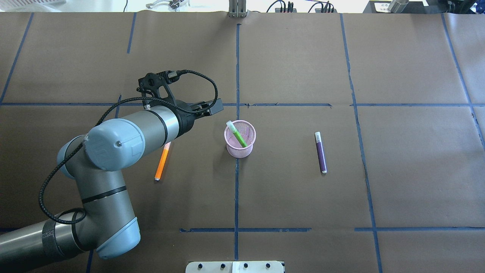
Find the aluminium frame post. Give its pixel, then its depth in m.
(237, 8), 0.992 m
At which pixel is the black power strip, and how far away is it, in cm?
(282, 8), 113.5 cm
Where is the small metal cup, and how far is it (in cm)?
(397, 6), 107.4 cm
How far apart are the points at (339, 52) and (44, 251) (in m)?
1.001
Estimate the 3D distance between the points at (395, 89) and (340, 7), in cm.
50.7
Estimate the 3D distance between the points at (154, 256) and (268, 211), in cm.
34.1
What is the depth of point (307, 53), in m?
0.975
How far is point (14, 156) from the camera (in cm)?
82.3
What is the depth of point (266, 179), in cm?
80.9
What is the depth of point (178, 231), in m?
0.757
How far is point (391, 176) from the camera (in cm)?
81.7
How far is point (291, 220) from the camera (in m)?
0.767
